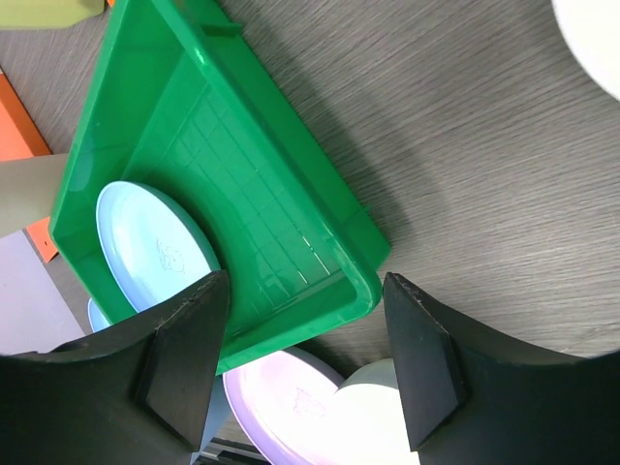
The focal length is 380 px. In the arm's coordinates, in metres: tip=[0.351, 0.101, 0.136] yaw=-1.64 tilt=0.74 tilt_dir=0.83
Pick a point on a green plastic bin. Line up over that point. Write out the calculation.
Green plastic bin: pixel (186, 116)
Spot straight below the gripper: (417, 194)
Offset right in the picture ≈ -0.207 m
Offset up in the picture ≈ 0.029 m
Picture right, in the arm's axes = (cos(yaw), sin(yaw)) = (cos(-1.64), sin(-1.64)) = (-0.069, -0.998)
Picture up, in the arm's axes = (-sin(yaw), cos(yaw)) = (0.998, -0.069)
Move = offset right × picture right + offset up × picture up = -0.207 × (-0.069, -0.998) + 0.029 × (0.998, -0.069) = (0.043, 0.205) m
New position = tip + move = (0.351, 0.101) + (0.043, 0.205) = (0.394, 0.306) m
Distance to move = √(0.043² + 0.205²) = 0.209 m
Lined up already (within 0.02 m)? 0.209 ≥ 0.02, so no
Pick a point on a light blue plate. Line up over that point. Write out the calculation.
Light blue plate: pixel (158, 252)
Spot straight below the gripper: (417, 194)
Offset right in the picture ≈ -0.283 m
Offset up in the picture ≈ -0.126 m
Picture right, in the arm's axes = (cos(yaw), sin(yaw)) = (cos(-1.64), sin(-1.64)) = (-0.069, -0.998)
Picture up, in the arm's axes = (-sin(yaw), cos(yaw)) = (0.998, -0.069)
Move = offset right × picture right + offset up × picture up = -0.283 × (-0.069, -0.998) + (-0.126) × (0.998, -0.069) = (-0.106, 0.291) m
New position = tip + move = (0.351, 0.101) + (-0.106, 0.291) = (0.245, 0.392) m
Distance to move = √((-0.106)² + 0.291²) = 0.310 m
Lined up already (within 0.02 m)? 0.310 ≥ 0.02, so no
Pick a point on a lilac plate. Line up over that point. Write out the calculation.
Lilac plate: pixel (281, 392)
Spot straight below the gripper: (417, 194)
Offset right in the picture ≈ -0.118 m
Offset up in the picture ≈ -0.251 m
Picture right, in the arm's axes = (cos(yaw), sin(yaw)) = (cos(-1.64), sin(-1.64)) = (-0.069, -0.998)
Picture up, in the arm's axes = (-sin(yaw), cos(yaw)) = (0.998, -0.069)
Move = offset right × picture right + offset up × picture up = -0.118 × (-0.069, -0.998) + (-0.251) × (0.998, -0.069) = (-0.242, 0.135) m
New position = tip + move = (0.351, 0.101) + (-0.242, 0.135) = (0.109, 0.236) m
Distance to move = √((-0.242)² + 0.135²) = 0.277 m
Lined up already (within 0.02 m)? 0.277 ≥ 0.02, so no
